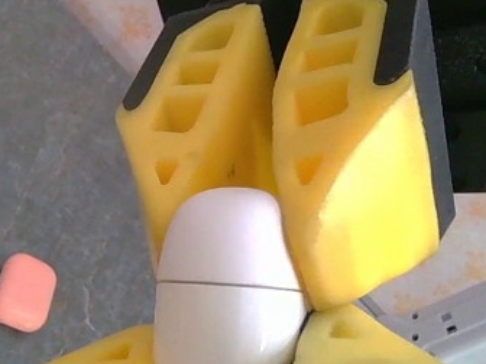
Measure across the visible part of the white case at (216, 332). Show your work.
Actual span: about 1.9 cm
Opposite edges: (154, 332), (298, 332)
Span in the image = 298 - 154 = 144 px
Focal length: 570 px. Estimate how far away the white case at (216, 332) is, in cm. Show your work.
Depth = focal length * actual span / span in the image = 570 * 1.9 / 144 = 7.5 cm
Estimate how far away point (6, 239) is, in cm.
47.5
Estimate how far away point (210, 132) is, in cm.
10.5
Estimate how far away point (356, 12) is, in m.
0.116
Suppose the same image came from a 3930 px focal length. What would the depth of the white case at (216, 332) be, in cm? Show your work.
Depth = focal length * actual span / span in the image = 3930 * 1.9 / 144 = 51.9 cm
